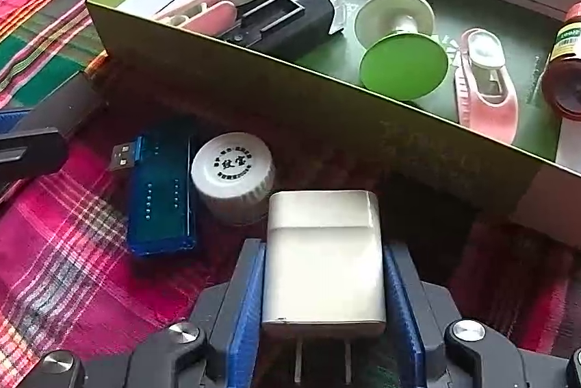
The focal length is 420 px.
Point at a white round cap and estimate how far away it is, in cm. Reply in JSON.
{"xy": [231, 168], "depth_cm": 13.0}
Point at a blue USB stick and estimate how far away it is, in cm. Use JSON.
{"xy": [161, 197], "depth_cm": 13.1}
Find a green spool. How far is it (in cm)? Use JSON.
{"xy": [400, 55], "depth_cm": 14.8}
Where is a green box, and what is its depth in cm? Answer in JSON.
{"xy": [254, 90], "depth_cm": 15.3}
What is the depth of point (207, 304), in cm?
9.1
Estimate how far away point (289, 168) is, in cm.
15.2
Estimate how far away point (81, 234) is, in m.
0.137
